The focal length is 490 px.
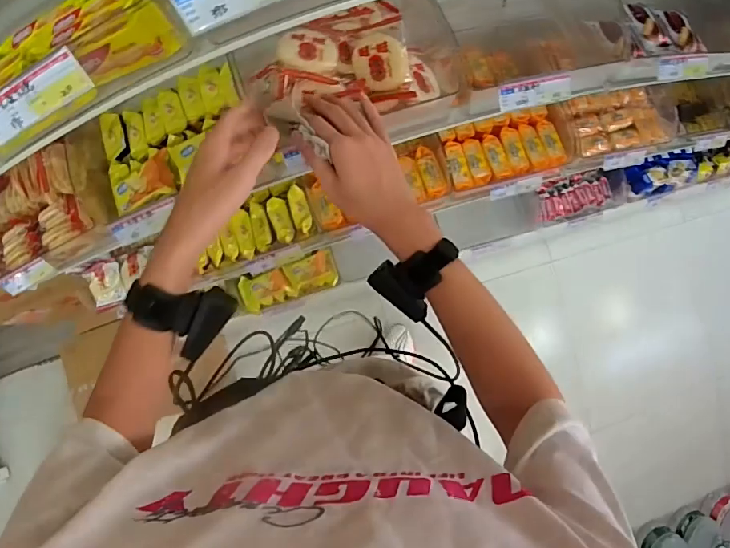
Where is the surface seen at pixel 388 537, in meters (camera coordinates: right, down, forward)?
(0.017, 0.148, 0.252)

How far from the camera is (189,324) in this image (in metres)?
0.417

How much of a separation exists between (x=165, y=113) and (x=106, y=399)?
1.355 feet

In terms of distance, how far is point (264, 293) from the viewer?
1112 mm

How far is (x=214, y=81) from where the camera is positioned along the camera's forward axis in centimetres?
62.6

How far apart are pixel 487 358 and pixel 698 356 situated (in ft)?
4.952

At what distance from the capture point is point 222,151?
40.9cm

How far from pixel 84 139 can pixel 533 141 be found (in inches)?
29.57

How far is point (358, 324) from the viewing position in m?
1.148

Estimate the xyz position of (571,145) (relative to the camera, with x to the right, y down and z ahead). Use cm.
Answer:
(38.6, -24.1, 83.6)

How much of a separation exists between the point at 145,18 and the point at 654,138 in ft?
3.093

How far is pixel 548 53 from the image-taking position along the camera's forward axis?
870 millimetres

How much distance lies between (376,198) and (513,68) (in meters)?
0.594

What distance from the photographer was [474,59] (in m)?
0.879

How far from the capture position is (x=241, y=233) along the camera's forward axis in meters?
0.859

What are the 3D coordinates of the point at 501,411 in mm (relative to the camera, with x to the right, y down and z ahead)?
(141, 134, 473)

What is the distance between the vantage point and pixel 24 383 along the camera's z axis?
5.307 ft
